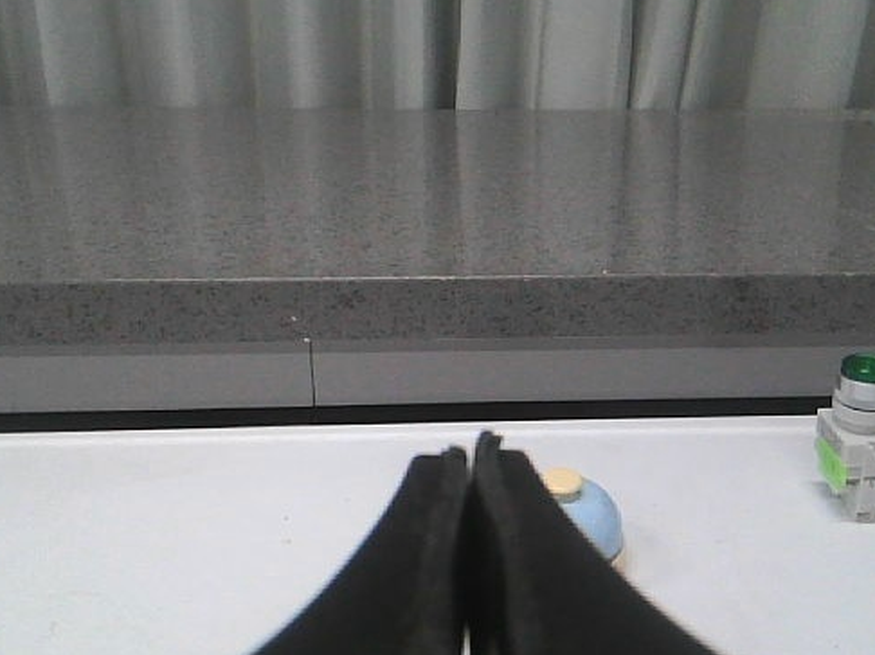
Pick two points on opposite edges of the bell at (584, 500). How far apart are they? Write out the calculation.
True size ≈ 4.6 cm
Edge pixels: (556, 468), (624, 545)
Apparent size = sqrt((624 - 556)^2 + (545 - 468)^2) = 103 px
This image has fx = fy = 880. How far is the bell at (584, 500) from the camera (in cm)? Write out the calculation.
Depth = focal length * true size / apparent size = 880 * 4.6 / 103 = 39.3 cm
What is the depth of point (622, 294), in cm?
51.4
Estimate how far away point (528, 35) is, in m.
1.09
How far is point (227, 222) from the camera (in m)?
0.61
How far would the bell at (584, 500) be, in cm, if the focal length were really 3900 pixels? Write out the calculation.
Depth = focal length * true size / apparent size = 3900 * 4.6 / 103 = 174.2 cm
